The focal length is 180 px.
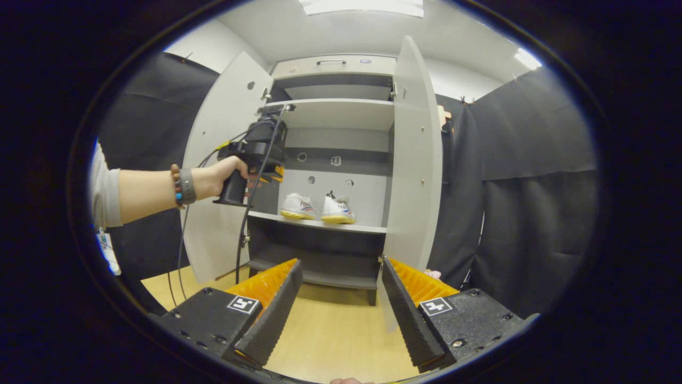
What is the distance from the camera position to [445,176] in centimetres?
96.6

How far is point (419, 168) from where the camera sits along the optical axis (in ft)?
0.89

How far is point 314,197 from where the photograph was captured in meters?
0.79

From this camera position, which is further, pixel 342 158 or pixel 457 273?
pixel 457 273

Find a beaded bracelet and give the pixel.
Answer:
(176, 185)

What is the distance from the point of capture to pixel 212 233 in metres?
0.36

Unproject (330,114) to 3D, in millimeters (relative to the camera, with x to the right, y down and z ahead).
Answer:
(-46, -377, 624)

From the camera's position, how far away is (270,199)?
0.73 meters

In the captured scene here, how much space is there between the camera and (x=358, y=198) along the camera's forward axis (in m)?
0.77

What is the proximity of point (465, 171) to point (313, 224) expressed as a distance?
107.6 centimetres

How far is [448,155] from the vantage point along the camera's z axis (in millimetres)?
960

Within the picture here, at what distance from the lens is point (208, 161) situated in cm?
33.4

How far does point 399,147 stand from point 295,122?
1.764 feet

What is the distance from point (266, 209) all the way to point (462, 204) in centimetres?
116.9

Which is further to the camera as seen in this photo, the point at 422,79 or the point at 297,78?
the point at 297,78

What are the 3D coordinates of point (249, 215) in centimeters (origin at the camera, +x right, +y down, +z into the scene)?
(-33.1, 7.9, 54.1)

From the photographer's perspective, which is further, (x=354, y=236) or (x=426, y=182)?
(x=354, y=236)

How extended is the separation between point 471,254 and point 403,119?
3.925 feet

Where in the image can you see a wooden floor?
(330, 330)
